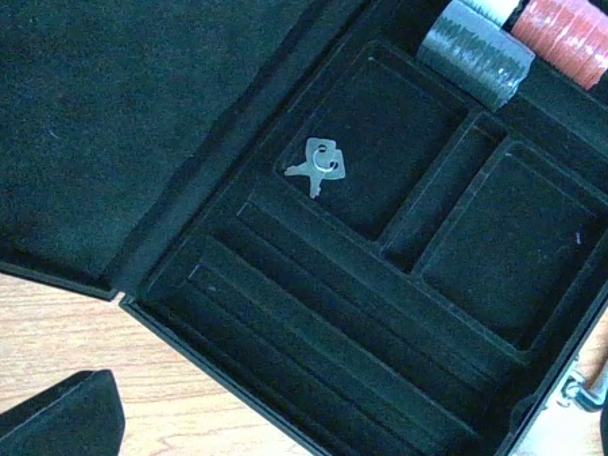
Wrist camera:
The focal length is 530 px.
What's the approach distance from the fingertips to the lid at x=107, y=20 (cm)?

It's 12.8 centimetres.

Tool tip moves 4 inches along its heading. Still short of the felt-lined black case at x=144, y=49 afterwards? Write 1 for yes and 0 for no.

1

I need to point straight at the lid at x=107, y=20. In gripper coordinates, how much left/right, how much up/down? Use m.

It's 0.092 metres left and 0.055 metres up in the gripper's frame.

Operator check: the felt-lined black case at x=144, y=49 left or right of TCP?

Left, that's it.

